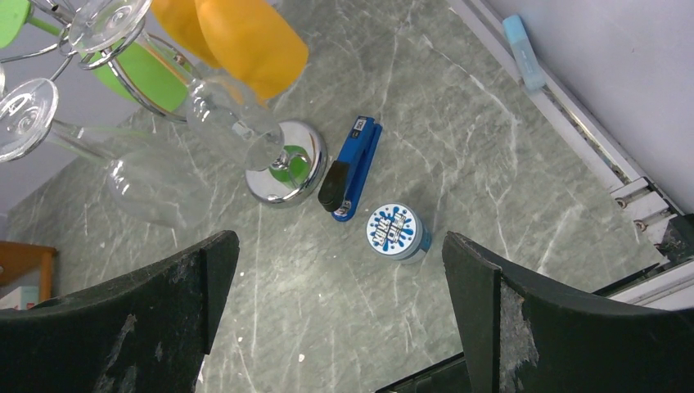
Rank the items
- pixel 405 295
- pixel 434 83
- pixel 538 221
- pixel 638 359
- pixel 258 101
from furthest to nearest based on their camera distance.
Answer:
pixel 434 83
pixel 405 295
pixel 538 221
pixel 258 101
pixel 638 359

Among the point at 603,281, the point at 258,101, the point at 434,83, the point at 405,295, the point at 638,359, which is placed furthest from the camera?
the point at 434,83

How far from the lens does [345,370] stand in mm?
445

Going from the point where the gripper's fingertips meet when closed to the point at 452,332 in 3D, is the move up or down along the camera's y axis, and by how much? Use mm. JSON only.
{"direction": "down", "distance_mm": 140}

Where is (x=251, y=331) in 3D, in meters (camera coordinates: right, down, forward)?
(-0.148, 0.198, 0.514)

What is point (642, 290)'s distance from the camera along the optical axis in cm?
35.2

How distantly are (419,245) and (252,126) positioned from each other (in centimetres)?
22.3

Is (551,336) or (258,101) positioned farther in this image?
(258,101)

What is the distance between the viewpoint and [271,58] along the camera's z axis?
34.0 cm

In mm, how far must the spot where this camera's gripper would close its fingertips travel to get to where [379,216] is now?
265

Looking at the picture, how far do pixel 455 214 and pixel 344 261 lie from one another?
0.160 metres

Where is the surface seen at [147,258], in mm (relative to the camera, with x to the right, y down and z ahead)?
(-376, 116, 644)

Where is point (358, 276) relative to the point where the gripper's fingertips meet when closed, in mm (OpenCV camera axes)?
(12, 90, 326)

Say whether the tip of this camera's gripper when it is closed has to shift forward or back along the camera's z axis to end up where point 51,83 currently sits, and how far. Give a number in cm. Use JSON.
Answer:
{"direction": "forward", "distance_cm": 10.0}

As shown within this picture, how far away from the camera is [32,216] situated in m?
0.834

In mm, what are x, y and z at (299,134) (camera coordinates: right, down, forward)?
(-85, -94, 557)

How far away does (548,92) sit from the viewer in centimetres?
45.4

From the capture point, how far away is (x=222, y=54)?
321 millimetres

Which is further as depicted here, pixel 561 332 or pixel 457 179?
pixel 457 179

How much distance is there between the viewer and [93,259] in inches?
27.63

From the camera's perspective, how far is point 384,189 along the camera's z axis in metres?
0.497

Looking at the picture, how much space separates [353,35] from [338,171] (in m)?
0.274

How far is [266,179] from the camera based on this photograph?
55.9cm

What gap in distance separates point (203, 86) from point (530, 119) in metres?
0.381

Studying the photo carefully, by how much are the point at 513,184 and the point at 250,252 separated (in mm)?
392

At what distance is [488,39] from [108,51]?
46.6 centimetres

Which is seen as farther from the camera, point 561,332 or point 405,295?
point 405,295
